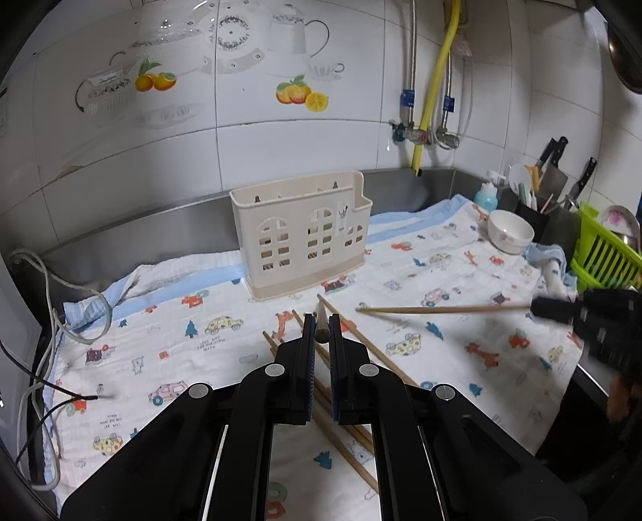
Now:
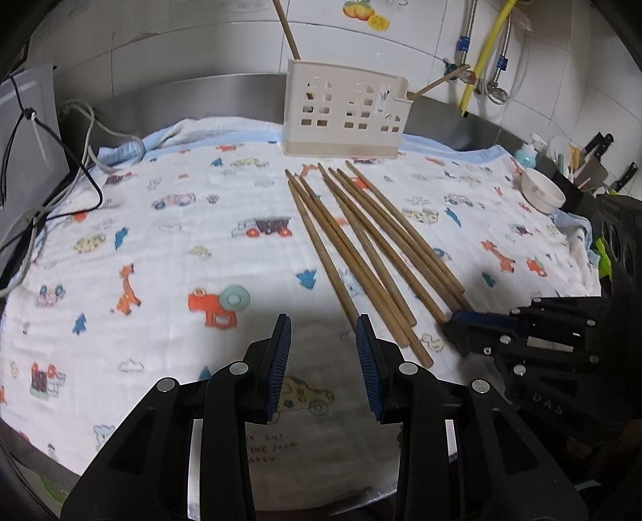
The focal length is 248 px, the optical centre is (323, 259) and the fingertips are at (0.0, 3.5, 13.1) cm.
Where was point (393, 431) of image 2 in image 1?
out of view
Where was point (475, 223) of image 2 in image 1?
[455, 324]
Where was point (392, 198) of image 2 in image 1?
[373, 335]
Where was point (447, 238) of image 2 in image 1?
[433, 361]
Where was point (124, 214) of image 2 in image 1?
[125, 409]
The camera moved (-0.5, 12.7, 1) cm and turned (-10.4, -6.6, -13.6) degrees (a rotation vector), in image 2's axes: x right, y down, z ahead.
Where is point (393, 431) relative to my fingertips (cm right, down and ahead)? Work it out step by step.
In image 1: out of view, so can't triangulate
Depth ≈ 11.2 cm
Right of the camera ≈ 4.0 cm
Down from the camera ≈ 9.8 cm
From the fingertips = (right, down, depth) − fingertips = (4.0, 9.8, 11.2) − (0.0, 3.5, 13.1) = (4.0, 6.3, -1.9) cm
Between the fingers? no
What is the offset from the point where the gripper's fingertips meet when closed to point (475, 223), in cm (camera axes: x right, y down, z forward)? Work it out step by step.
In image 1: (455, 324)
Lens distortion: too large to triangulate
Depth ≈ 28.1 cm
Right of the camera ≈ 20.1 cm
Down from the camera ≈ -4.7 cm
From the fingertips = (right, down, depth) − fingertips = (20.1, -4.7, 28.1) − (0.0, 3.5, 13.1) = (20.1, -8.2, 15.0) cm
Between the fingers? no
